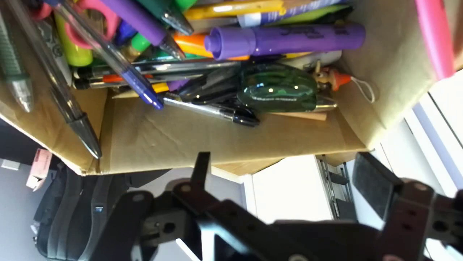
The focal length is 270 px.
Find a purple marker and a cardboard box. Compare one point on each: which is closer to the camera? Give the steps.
Purple marker: at (232, 42), depth ≈ 14.8 cm
Cardboard box: at (152, 140), depth ≈ 21.1 cm
Comparison: 14.8 < 21.1
Closer: purple marker
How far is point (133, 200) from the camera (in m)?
0.104
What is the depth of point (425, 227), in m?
0.085
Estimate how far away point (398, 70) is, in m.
0.165
